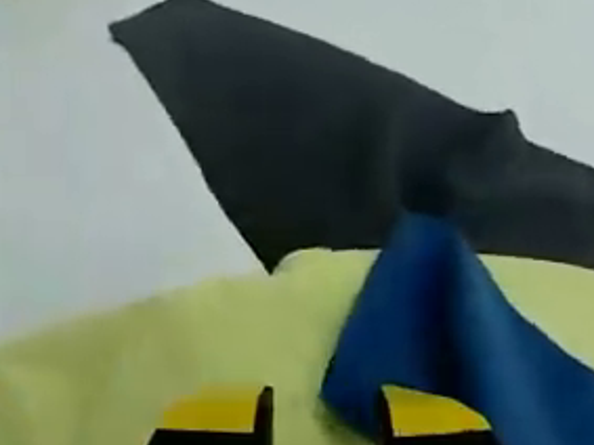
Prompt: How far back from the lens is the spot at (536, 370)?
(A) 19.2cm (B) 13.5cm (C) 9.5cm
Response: (B)

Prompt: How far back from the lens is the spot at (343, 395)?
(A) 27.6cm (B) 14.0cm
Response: (B)

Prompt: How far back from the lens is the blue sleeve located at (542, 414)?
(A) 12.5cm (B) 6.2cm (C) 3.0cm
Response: (A)

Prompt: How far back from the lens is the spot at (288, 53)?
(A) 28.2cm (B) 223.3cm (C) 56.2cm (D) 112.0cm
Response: (A)

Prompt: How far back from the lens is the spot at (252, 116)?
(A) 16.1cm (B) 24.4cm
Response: (B)

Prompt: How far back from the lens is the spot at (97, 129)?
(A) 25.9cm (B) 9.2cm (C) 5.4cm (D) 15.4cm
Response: (A)

